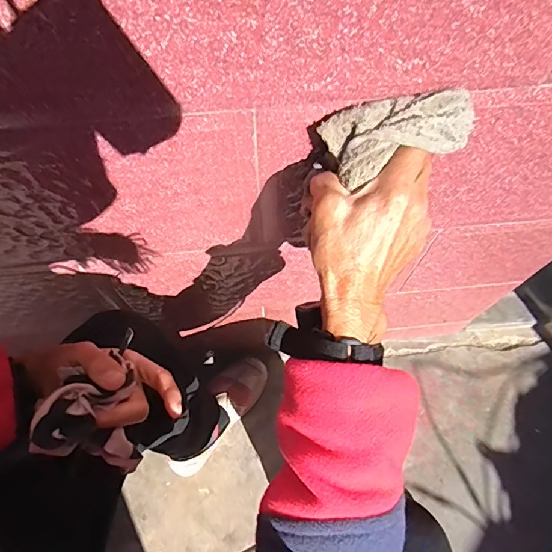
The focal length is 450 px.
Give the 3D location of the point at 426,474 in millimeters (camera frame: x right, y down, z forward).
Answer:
(278, 368, 832)

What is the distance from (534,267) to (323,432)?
49.4cm

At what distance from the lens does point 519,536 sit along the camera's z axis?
1.07 metres

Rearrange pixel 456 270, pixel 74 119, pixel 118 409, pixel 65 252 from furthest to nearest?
1. pixel 456 270
2. pixel 65 252
3. pixel 118 409
4. pixel 74 119

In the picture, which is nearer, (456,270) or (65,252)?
(65,252)

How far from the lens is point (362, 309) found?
0.30 m

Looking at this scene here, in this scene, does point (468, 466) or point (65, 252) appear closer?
point (65, 252)

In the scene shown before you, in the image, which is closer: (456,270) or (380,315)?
(380,315)

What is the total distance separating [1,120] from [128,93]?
0.286ft

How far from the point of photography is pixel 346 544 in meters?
0.27

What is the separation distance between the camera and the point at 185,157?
0.34 metres

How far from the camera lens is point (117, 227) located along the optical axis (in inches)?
16.73

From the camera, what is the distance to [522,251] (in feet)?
1.88

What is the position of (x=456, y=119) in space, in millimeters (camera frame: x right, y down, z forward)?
(118, -102, 293)

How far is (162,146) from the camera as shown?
0.33 metres

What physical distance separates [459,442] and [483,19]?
773 millimetres

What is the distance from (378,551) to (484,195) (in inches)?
12.77

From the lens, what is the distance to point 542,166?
399 mm

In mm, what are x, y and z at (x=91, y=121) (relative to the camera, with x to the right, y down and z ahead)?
(-123, -103, 300)

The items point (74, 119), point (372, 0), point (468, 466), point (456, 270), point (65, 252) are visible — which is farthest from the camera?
point (468, 466)

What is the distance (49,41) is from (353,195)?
0.20 meters

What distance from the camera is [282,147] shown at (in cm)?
34.4

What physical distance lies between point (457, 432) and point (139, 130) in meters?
0.80
